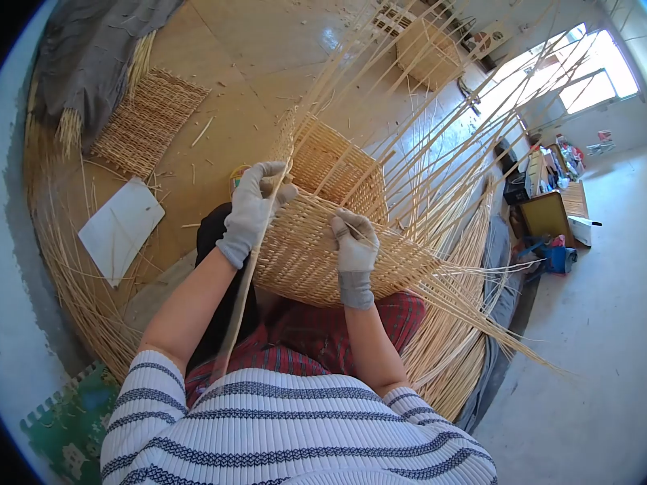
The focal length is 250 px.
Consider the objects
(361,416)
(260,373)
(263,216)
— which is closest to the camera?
(361,416)

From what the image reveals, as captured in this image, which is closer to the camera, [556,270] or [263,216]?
[263,216]

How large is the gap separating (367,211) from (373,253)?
468 millimetres

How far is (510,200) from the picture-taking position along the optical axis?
1812mm

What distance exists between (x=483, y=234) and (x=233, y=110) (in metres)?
1.59

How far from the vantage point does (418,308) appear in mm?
590

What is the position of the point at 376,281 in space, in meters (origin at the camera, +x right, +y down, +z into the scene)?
(0.132, 0.096, 0.606)

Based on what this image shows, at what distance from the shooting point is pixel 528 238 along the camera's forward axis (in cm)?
182.9

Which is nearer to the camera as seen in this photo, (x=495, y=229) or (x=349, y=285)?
(x=349, y=285)

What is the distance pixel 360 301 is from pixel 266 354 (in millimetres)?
223

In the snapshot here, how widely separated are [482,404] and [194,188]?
1.95 meters

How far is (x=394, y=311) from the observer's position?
58.2cm

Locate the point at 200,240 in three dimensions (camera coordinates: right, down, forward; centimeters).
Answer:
(-23.9, -0.4, 44.4)

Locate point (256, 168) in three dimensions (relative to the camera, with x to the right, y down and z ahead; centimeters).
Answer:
(-11.1, -12.1, 38.4)

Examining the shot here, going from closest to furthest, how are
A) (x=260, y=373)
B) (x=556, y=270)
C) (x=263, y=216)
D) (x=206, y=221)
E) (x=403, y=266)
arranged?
1. (x=260, y=373)
2. (x=263, y=216)
3. (x=206, y=221)
4. (x=403, y=266)
5. (x=556, y=270)

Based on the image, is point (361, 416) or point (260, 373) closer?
point (361, 416)

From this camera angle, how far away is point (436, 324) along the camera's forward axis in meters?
1.04

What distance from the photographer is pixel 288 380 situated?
27.2cm

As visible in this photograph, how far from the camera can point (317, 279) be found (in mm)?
599

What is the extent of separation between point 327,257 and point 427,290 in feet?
0.87

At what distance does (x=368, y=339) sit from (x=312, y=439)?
0.796ft

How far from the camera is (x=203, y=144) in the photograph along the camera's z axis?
33.62 inches

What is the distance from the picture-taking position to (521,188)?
163.6 centimetres
